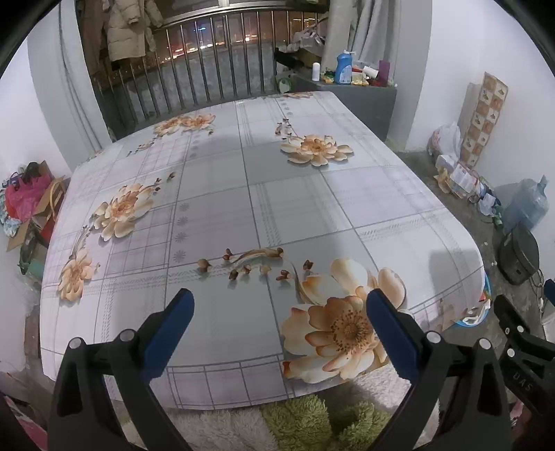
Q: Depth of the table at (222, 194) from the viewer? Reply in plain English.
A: 0.249 meters from the camera.
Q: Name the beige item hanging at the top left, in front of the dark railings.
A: A jacket
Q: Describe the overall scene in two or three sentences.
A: A large table with a white, grid-lined top and printed orange and cream flowers fills the middle of a room. Behind it are dark vertical railings, hanging clothes and a dark surface holding bottles, while boxes, bags and other items sit along the sides. Black gripper parts reach in from the bottom of the view.
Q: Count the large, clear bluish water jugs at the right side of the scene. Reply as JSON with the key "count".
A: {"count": 1}
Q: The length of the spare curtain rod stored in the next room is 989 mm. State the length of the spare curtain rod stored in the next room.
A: 989 mm
